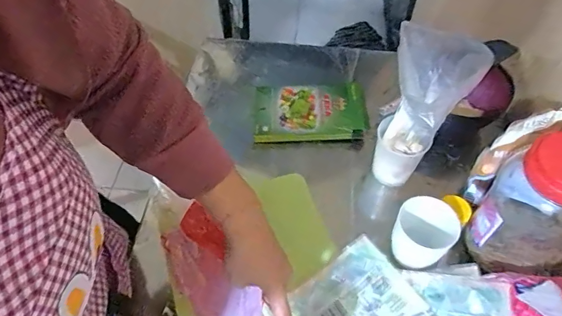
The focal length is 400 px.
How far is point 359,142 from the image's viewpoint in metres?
0.700

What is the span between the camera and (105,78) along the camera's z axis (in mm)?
339

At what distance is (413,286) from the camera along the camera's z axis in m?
0.532

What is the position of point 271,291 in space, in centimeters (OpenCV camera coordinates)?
(-0.9, 13.9, 41.8)

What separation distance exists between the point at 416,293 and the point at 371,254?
0.074 metres

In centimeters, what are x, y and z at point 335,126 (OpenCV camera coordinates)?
(9.4, -5.4, 69.3)

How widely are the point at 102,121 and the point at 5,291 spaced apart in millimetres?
210

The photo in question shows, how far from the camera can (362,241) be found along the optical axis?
1.835 ft

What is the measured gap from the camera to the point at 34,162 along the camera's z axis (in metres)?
0.171

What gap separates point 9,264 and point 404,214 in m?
0.490

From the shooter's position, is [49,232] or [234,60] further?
[234,60]

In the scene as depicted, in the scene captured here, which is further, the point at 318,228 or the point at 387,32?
the point at 387,32

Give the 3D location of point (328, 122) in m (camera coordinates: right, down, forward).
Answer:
(0.083, -0.061, 0.698)

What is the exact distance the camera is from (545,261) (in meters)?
0.501

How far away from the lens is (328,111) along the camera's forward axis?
710 millimetres

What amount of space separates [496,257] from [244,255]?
13.40 inches

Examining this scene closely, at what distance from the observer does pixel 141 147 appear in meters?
0.360

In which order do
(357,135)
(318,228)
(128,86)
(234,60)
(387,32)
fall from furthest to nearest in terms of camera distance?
1. (387,32)
2. (234,60)
3. (357,135)
4. (318,228)
5. (128,86)

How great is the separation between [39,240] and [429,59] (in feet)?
1.740

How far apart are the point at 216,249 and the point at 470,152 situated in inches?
17.40

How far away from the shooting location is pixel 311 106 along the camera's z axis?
716 millimetres

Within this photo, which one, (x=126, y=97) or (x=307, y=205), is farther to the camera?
(x=307, y=205)

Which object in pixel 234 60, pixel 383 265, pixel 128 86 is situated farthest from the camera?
pixel 234 60
